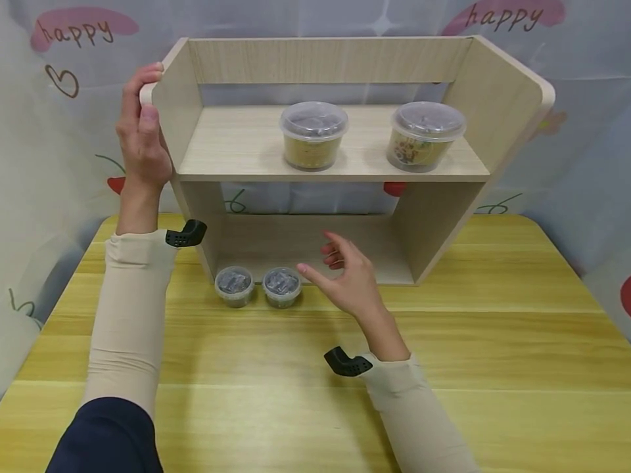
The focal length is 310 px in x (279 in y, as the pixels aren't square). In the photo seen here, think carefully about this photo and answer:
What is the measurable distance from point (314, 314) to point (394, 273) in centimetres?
18.5

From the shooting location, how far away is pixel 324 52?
43.7 centimetres

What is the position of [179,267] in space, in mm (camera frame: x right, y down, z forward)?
(-274, 69, 605)

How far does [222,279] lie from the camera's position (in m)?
0.535

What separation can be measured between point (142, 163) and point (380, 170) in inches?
11.02

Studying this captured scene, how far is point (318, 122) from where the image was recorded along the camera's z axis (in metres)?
0.356

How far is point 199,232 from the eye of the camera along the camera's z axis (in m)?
0.386

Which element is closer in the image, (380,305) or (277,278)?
(380,305)

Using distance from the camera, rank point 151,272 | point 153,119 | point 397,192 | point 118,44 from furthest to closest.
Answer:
point 397,192, point 118,44, point 151,272, point 153,119

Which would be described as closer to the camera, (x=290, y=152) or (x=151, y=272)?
(x=151, y=272)

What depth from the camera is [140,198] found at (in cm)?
33.1

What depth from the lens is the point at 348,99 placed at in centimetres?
51.8

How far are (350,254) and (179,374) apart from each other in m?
0.345

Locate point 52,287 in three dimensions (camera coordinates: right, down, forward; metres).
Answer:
(-0.530, 0.114, 0.572)

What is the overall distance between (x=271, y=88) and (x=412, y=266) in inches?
17.13

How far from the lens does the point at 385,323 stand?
1.344 ft

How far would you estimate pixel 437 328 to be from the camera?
57.2 centimetres

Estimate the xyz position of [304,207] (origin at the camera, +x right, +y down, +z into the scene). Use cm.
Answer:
(-2.6, -7.6, 73.1)

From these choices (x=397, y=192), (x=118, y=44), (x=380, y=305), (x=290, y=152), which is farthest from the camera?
(x=397, y=192)

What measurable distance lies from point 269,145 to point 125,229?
0.220 m

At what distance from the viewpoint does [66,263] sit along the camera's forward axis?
59.6cm

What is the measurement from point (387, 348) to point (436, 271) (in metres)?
0.305
